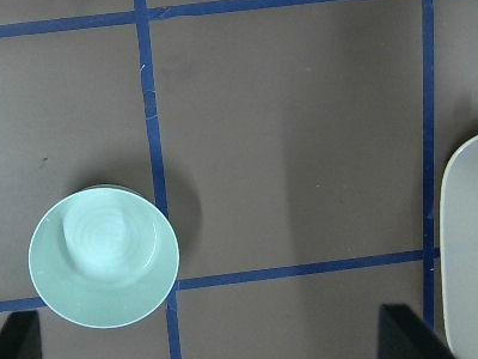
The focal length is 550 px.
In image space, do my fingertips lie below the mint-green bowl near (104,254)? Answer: yes
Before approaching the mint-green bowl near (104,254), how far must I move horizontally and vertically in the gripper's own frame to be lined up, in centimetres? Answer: 6.6 cm left, 8.8 cm down
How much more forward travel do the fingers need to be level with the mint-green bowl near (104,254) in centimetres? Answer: 31.4 cm
